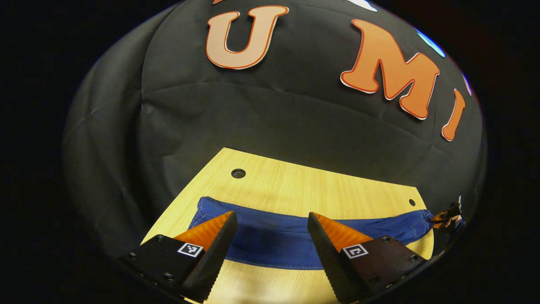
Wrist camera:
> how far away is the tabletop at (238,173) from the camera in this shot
54.5 centimeters
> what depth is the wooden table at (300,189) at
49.9 centimeters
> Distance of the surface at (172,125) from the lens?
56.7 centimeters
